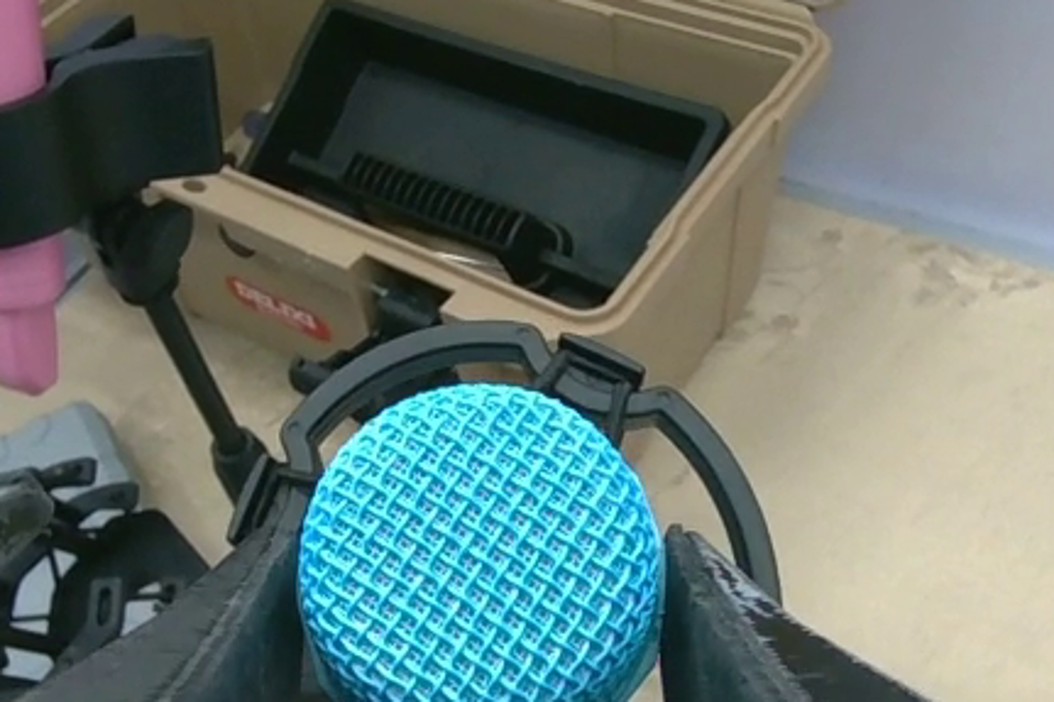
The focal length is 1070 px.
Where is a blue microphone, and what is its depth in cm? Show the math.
Location: (478, 578)
Edge pixels: (299, 579), (661, 579)
Apparent size = 661 - 299 = 362 px
Physical size ≈ 4.2 cm
Distance = focal length · physical size / apparent size = 1070 · 4.2 / 362 = 12.4 cm
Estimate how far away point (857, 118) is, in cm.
66.2
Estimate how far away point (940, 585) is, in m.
0.53
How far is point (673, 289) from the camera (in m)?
0.50
